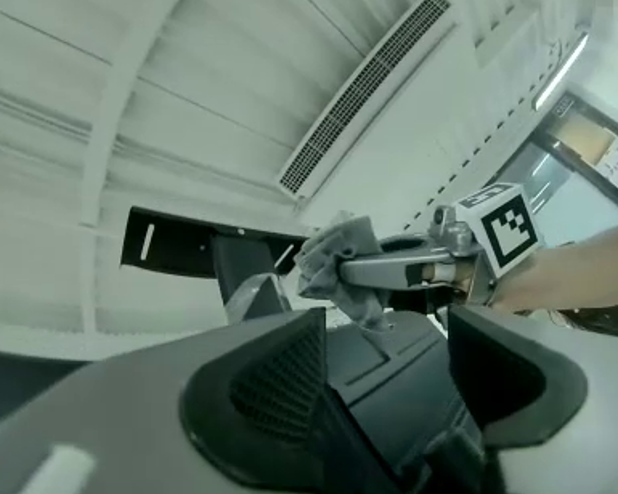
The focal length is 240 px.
How far into the scene is pixel (244, 145), counting from the camera?
Answer: ~140 cm
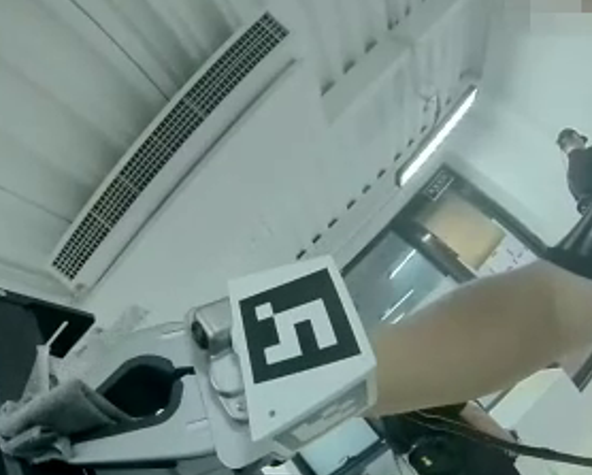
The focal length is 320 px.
How far into the scene is pixel (177, 439), counting from the camera?
Answer: ~14 cm
